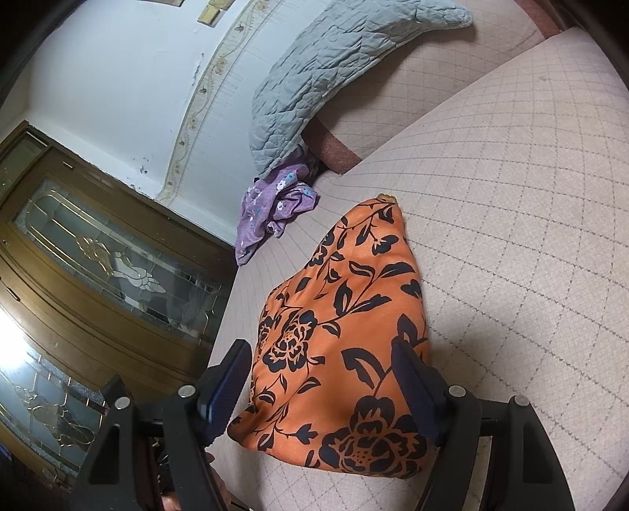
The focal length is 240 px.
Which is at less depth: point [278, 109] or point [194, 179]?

Point [278, 109]

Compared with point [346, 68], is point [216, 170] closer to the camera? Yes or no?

No

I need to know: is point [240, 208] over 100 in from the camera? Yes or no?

No

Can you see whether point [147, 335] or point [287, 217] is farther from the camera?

Point [147, 335]

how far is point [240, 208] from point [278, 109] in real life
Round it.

Approximately 32 in

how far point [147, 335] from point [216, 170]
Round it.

Approximately 33 in

